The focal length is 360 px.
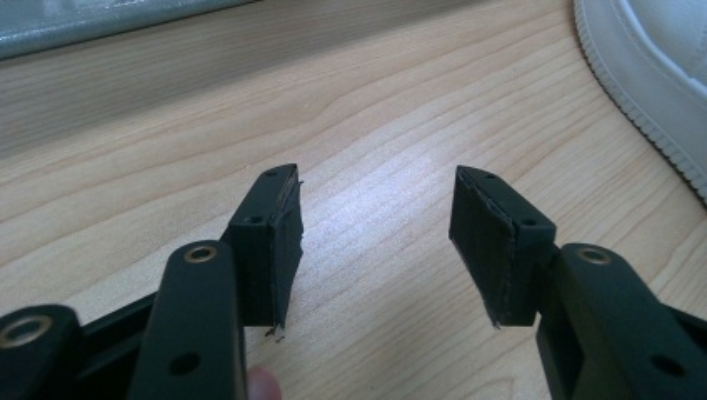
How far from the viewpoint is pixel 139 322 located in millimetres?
67

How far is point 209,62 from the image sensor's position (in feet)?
0.517

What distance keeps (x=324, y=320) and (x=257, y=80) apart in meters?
0.105

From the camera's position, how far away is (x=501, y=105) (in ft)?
0.600

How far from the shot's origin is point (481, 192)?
3.61 inches

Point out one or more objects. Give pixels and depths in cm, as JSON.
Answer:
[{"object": "wood-grain table", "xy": [167, 150], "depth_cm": 13.4}]

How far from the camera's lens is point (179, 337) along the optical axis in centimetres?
5.3

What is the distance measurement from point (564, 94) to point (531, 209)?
0.152 m

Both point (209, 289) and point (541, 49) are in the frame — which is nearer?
point (209, 289)

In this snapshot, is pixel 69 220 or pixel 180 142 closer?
pixel 69 220

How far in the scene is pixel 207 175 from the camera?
13.3 cm

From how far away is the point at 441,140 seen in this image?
16.3 centimetres

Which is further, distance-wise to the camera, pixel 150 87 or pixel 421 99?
pixel 421 99

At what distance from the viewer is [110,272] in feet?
0.364

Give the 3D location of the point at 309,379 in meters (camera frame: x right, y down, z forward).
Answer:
(-0.013, 0.054, 0.109)

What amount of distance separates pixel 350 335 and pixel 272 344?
25 millimetres

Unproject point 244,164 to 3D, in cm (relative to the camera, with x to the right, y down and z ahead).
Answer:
(-4.2, -1.4, 13.8)

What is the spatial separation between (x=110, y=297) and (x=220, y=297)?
70 mm
